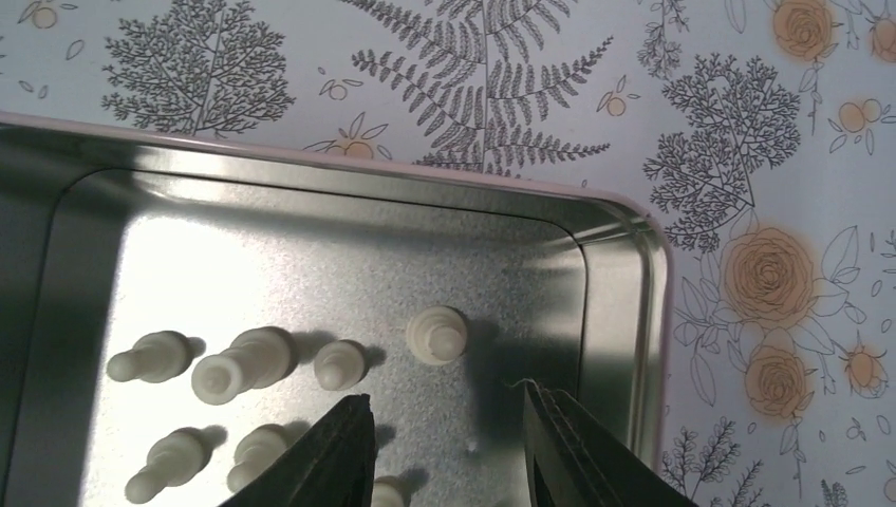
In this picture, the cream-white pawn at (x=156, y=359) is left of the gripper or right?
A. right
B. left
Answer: B
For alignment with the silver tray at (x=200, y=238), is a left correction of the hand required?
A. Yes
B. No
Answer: A
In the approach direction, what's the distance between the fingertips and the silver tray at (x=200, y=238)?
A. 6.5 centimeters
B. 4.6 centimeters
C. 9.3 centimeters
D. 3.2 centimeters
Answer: A
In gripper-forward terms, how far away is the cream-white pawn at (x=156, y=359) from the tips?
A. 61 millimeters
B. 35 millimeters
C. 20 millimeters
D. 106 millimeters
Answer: B
